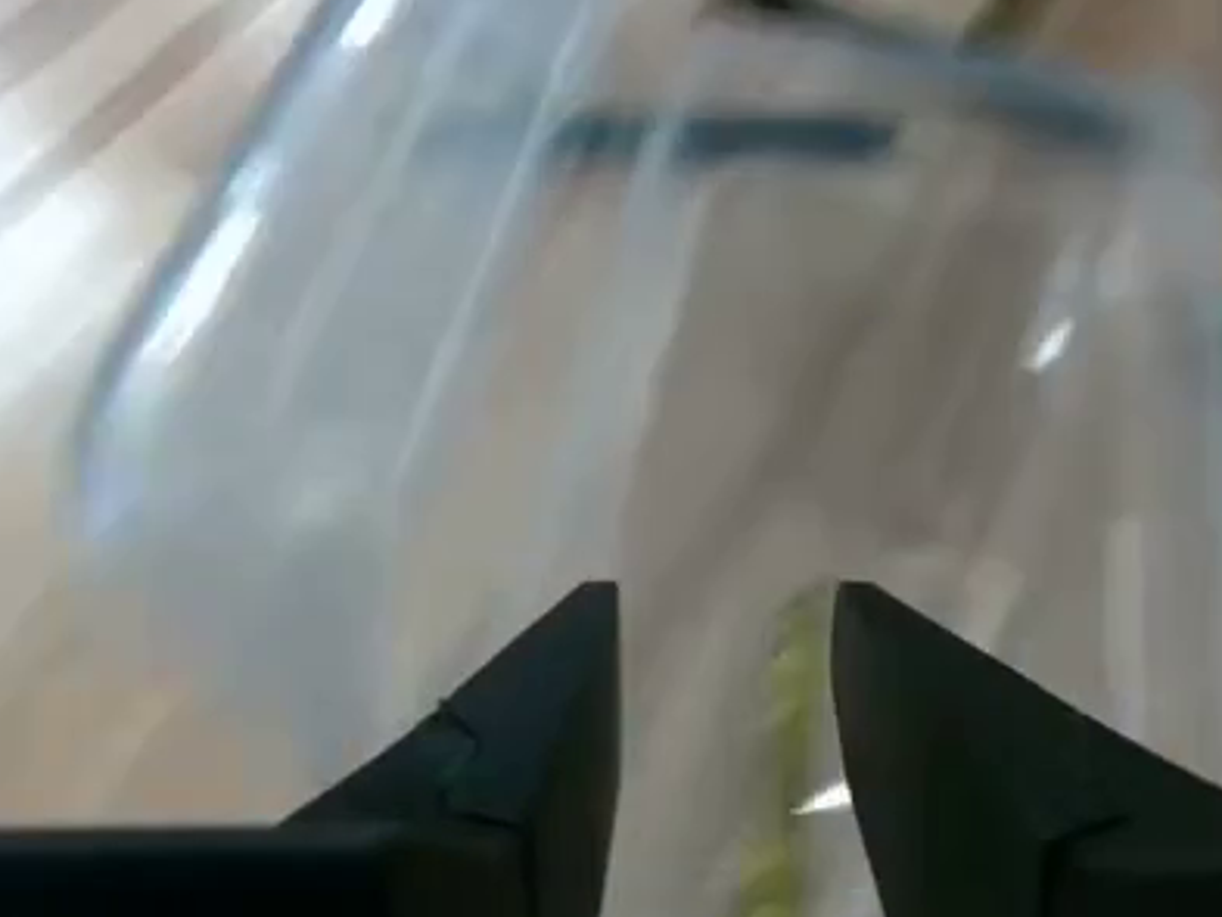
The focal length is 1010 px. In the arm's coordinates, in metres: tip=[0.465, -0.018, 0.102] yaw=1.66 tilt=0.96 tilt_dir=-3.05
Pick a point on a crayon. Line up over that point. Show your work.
Crayon: pixel (782, 781)
Going straight down, the gripper lands at: (708, 856)
Gap right in the picture ≈ 0.014 m
Gap up in the picture ≈ 0.014 m
Picture right, in the arm's axes = (cos(yaw), sin(yaw)) = (cos(1.66), sin(1.66)) = (-0.089, 0.996)
Picture up, in the arm's axes = (-sin(yaw), cos(yaw)) = (-0.996, -0.089)
Move = gap right × picture right + gap up × picture up = 0.014 × (-0.089, 0.996) + 0.014 × (-0.996, -0.089) = (-0.015, 0.013) m
Goal = tip + move = (0.465, -0.018) + (-0.015, 0.013) = (0.450, -0.005) m
Length of the move = √((-0.015)² + 0.013²) = 0.01985 m
Lined up before the move (within 0.02 m)? 0.01985 < 0.02, so yes
